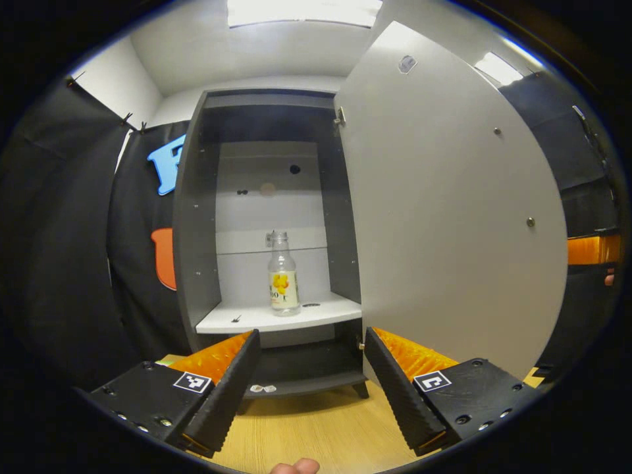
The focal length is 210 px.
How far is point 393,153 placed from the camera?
27.5 cm

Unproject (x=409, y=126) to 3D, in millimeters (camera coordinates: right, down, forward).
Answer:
(126, -170, 229)

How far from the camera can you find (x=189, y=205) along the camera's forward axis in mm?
354

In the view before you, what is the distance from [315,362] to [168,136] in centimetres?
128.7

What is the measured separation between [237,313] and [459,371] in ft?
1.52

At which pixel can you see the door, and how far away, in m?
(451, 217), 0.193 m

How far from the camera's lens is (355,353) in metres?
0.46

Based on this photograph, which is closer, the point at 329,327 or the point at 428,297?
the point at 428,297

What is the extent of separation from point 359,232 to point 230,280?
0.42 m

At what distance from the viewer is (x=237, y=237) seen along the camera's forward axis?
0.61m

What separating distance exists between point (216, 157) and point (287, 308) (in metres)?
0.54

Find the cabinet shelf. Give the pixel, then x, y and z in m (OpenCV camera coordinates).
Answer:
(239, 320), at (-0.151, 0.188, 0.368)

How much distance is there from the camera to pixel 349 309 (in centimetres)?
41.8

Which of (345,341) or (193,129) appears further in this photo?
(345,341)

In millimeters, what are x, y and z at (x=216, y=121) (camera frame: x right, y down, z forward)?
(-259, -344, 430)

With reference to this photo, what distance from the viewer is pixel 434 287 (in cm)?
21.9

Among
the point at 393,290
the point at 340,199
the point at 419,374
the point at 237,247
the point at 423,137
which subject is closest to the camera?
the point at 419,374

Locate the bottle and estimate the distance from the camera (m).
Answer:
(284, 276), 0.410 m

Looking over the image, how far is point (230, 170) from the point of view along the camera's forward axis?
62.0 cm

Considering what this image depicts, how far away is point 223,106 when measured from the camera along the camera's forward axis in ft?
1.24
